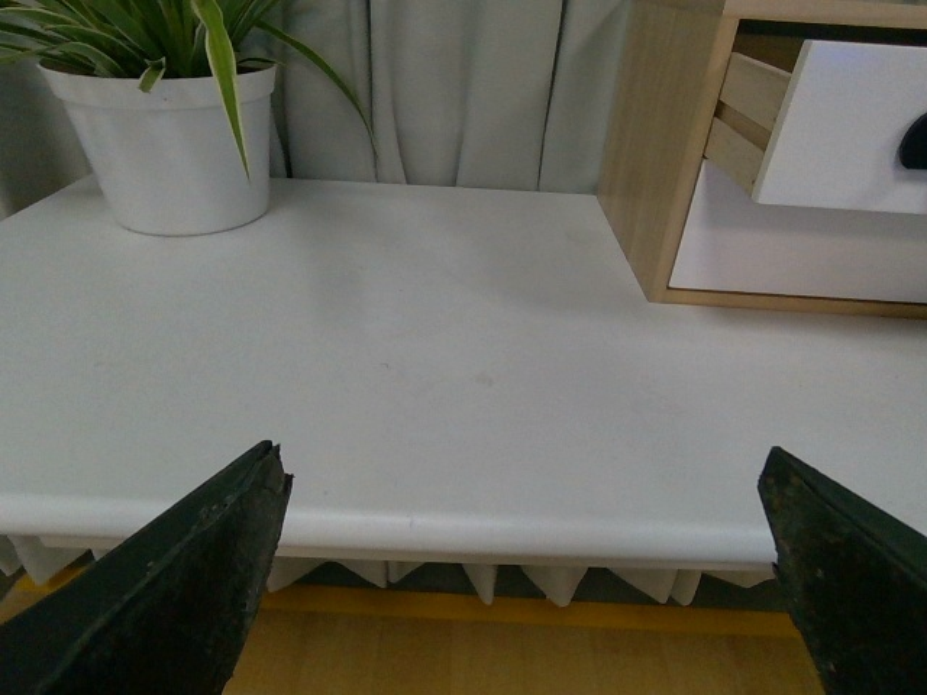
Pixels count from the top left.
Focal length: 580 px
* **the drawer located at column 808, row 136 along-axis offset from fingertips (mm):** 233
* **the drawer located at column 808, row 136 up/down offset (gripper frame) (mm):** up: 20
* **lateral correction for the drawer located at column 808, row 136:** right
